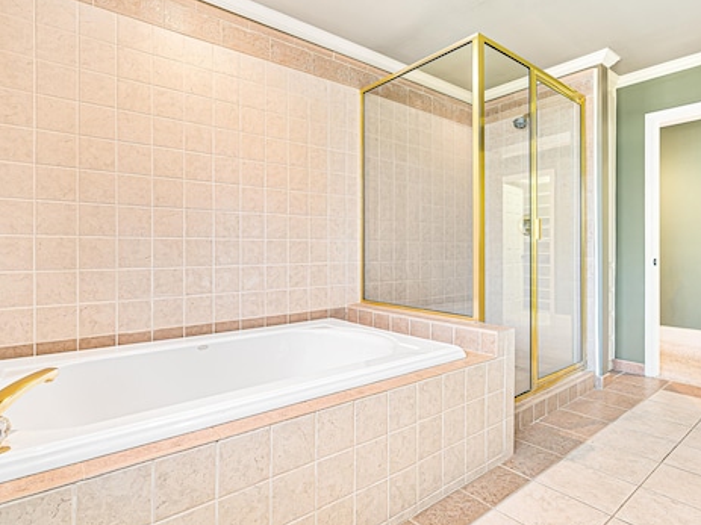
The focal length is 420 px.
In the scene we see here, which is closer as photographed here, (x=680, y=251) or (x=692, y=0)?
(x=692, y=0)

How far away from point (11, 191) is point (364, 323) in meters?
1.86

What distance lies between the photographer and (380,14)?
2.51 m

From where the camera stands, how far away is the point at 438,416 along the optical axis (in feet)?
5.38

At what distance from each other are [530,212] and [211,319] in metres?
2.03

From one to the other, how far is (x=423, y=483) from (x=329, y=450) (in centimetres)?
52

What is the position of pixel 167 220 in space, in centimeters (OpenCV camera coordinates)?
(-91, -21, 211)

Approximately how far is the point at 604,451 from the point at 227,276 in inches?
83.5

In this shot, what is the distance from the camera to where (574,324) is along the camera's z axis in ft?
10.1

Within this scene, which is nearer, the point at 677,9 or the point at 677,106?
the point at 677,9

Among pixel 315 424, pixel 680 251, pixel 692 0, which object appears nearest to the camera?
pixel 315 424

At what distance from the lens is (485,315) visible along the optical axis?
7.30ft

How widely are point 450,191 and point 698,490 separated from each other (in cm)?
188

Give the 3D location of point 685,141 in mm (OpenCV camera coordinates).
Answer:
(3600, -1297, 4586)

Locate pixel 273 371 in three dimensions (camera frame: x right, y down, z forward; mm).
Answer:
(-415, 588, 2254)

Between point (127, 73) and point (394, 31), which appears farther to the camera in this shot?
point (394, 31)

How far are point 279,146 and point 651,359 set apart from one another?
10.4 ft

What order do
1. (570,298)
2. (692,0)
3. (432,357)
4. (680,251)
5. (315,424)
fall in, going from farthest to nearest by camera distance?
(680,251)
(570,298)
(692,0)
(432,357)
(315,424)

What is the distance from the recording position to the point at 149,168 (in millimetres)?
2067

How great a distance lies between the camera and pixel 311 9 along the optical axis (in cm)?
247

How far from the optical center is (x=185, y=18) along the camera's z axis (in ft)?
7.25

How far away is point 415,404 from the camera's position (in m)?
1.55

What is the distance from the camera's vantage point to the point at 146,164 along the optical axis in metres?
2.06
